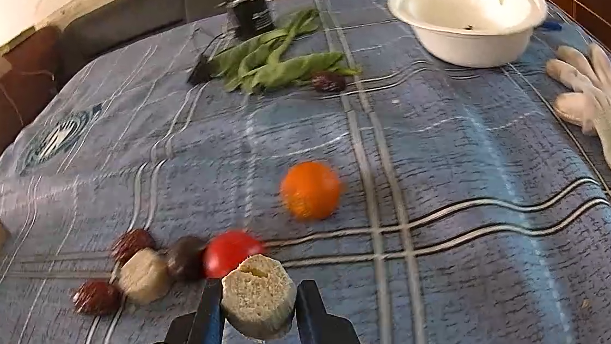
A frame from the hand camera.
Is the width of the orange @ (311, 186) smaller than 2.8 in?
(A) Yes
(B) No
(A) Yes
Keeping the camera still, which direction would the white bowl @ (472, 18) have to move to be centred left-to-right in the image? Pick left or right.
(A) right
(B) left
(B) left
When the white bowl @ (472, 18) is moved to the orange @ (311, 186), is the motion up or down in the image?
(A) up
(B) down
(B) down
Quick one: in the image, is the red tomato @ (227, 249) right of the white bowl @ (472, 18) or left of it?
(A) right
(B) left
(B) left
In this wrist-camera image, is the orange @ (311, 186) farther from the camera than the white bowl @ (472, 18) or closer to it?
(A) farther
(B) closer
(B) closer
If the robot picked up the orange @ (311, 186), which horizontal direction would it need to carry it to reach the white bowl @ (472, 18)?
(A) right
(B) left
(A) right
